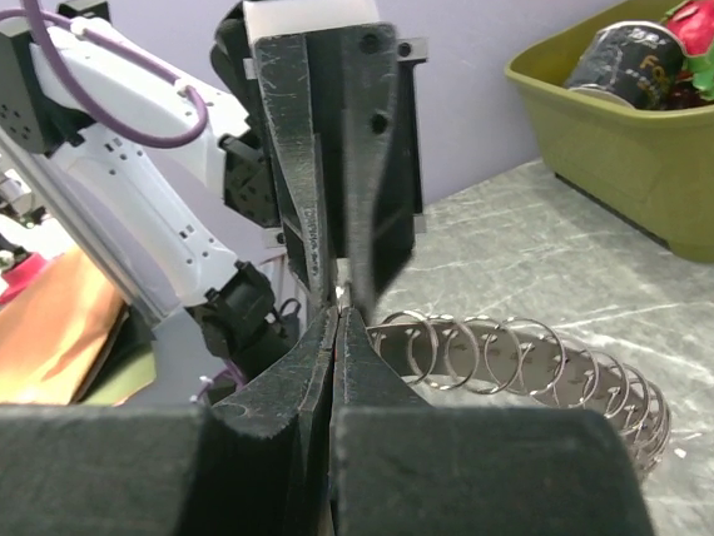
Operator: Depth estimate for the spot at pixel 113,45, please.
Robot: That's 37.2cm.
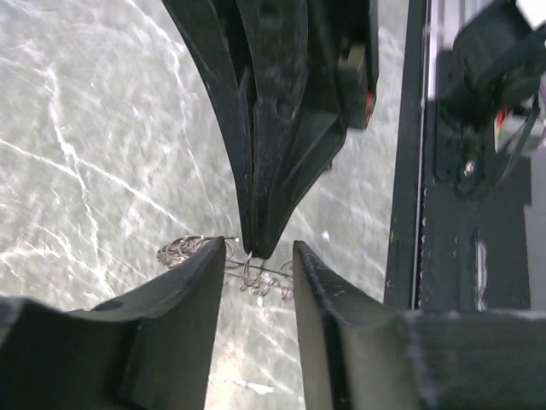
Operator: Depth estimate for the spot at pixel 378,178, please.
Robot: That's 41.1cm.
